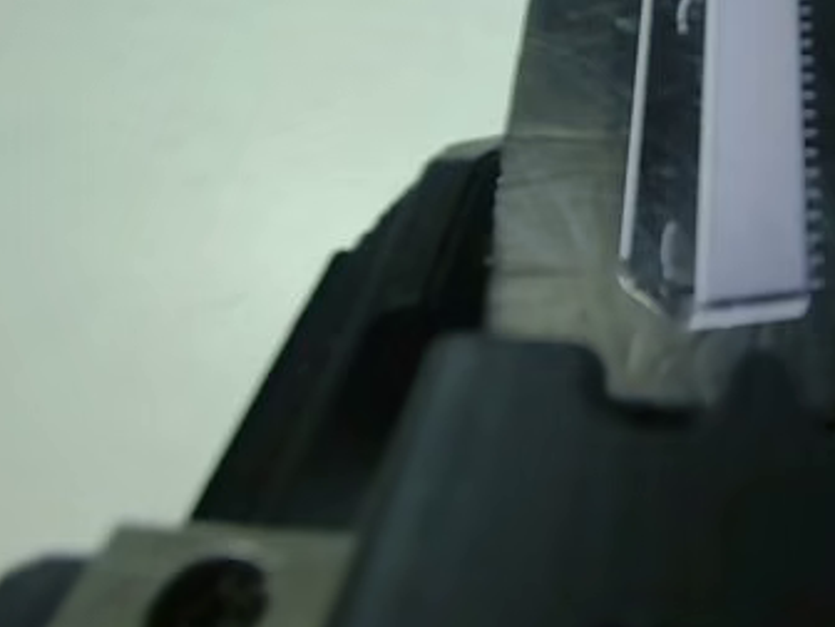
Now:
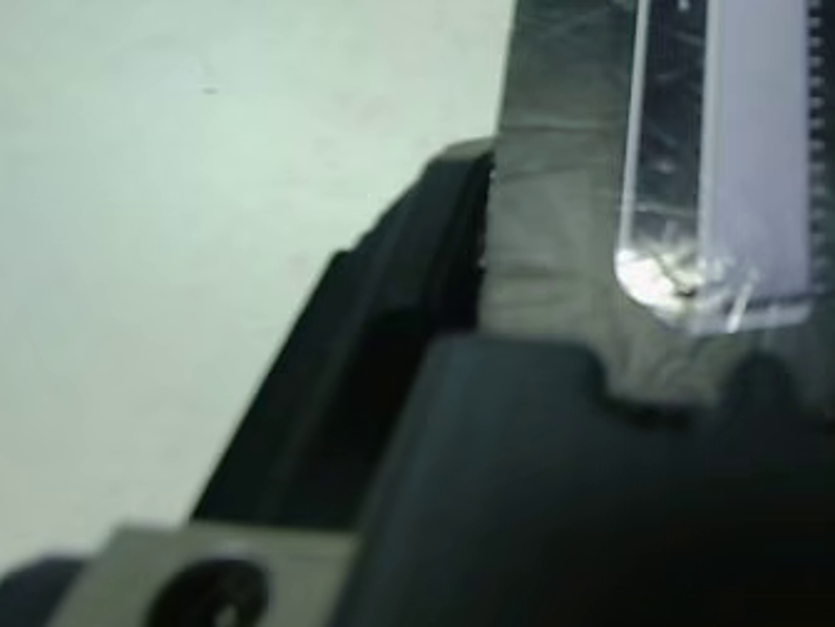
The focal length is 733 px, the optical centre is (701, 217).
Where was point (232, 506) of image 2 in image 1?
on the gripper
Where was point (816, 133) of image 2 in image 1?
moved
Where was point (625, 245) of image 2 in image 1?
moved
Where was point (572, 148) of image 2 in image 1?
moved
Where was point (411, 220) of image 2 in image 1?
on the gripper
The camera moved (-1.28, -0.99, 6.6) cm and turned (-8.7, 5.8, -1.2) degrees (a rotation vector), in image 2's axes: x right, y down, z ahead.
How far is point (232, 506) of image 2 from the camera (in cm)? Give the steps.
Match in image 1: it moves with the camera, so can't triangulate
Depth ≈ 6.1 cm
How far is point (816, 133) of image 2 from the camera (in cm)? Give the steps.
Match in image 1: it moved, so can't triangulate
Depth ≈ 8.7 cm
